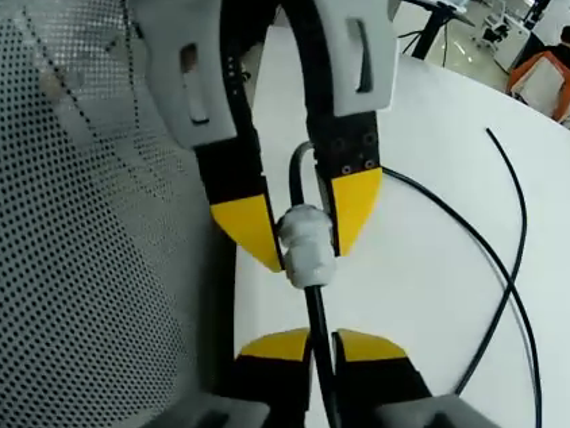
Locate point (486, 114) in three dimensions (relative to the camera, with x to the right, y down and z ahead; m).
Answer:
(0.373, -0.190, 0.413)

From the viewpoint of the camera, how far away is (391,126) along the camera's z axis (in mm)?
328

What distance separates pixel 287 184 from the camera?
0.844 ft

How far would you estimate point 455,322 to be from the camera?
0.21 m

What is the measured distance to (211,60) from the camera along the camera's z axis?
74 mm

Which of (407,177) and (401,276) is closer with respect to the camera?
(401,276)

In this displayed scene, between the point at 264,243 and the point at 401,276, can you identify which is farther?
the point at 401,276

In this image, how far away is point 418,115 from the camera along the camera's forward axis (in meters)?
0.35

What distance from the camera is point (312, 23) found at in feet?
0.24

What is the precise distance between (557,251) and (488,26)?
16.668ft

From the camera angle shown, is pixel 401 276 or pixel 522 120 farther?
pixel 522 120

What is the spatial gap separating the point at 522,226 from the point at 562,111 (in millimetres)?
2719

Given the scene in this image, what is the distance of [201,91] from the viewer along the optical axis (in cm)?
7.9

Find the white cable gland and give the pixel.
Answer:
(304,245)

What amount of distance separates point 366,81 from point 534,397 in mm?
346

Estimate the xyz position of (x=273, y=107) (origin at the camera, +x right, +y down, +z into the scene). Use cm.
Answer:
(-1.6, -12.1, 30.9)

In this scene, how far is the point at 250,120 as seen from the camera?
9.4cm

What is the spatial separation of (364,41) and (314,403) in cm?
20.8
